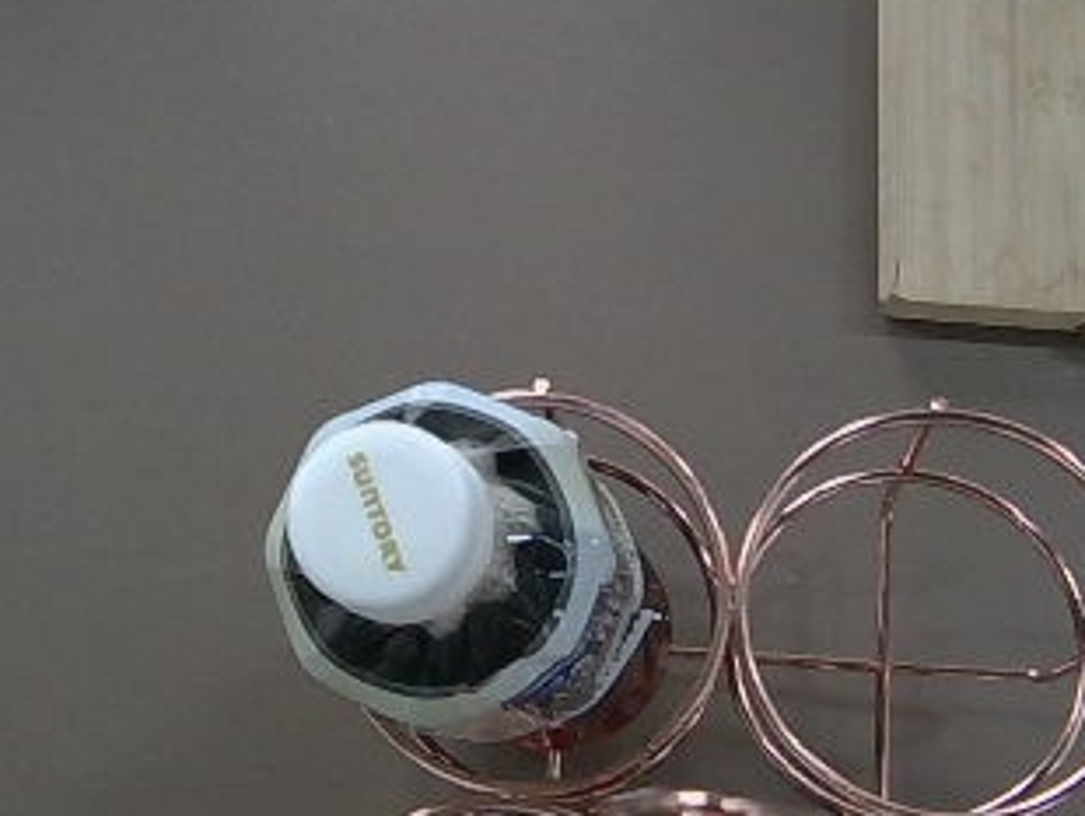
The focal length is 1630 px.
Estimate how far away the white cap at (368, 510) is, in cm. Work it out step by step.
True size ~ 3.7 cm
Endpoints: (295, 474), (483, 568)
Size in the image = sqrt((483 - 295)**2 + (568 - 474)**2) = 210 px
Distance from the camera = focal length * true size / size in the image = 1630 * 3.7 / 210 = 28.7 cm
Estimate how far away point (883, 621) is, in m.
0.47
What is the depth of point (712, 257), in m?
0.50
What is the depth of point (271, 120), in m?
0.51
